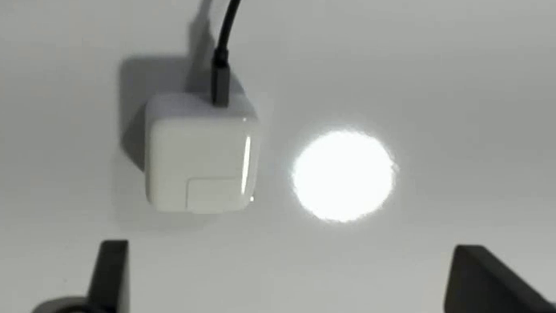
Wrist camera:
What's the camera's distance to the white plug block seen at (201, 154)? About 0.236 m
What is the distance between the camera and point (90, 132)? About 0.252 m
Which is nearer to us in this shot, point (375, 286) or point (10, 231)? Point (10, 231)
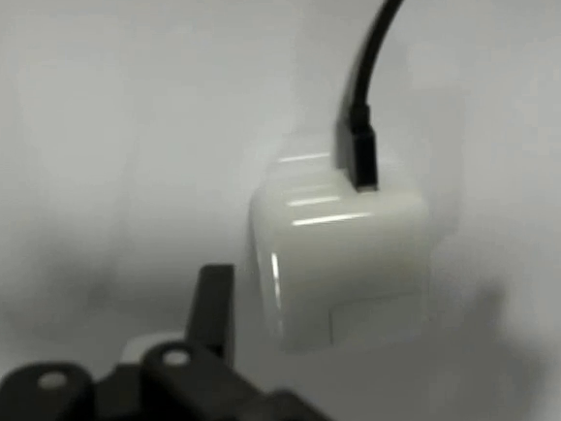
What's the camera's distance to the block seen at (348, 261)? About 0.183 m
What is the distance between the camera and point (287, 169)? About 0.203 m
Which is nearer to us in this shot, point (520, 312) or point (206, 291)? Point (206, 291)
